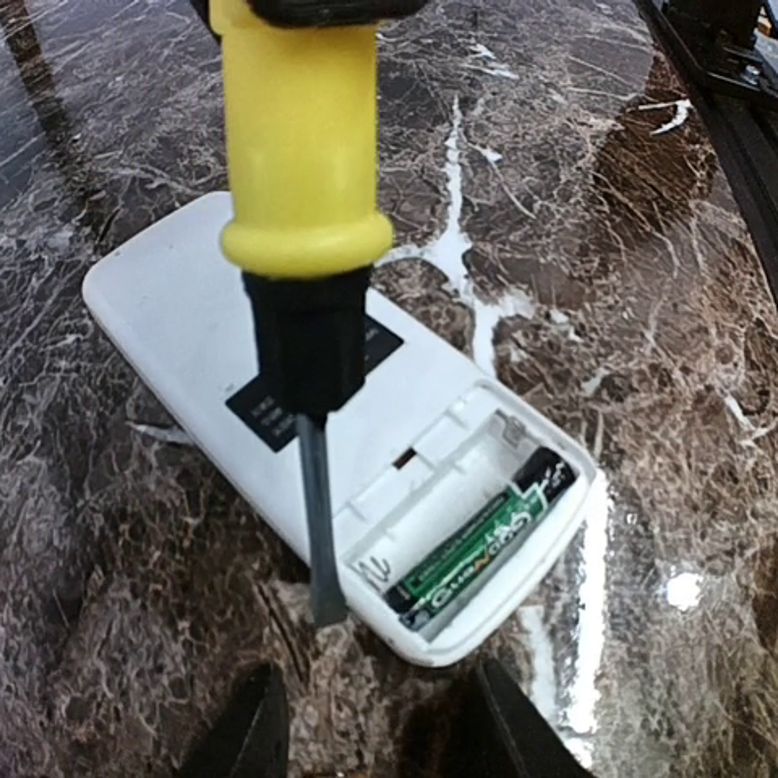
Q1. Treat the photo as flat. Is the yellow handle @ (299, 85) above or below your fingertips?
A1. above

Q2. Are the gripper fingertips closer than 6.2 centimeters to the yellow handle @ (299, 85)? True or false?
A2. false

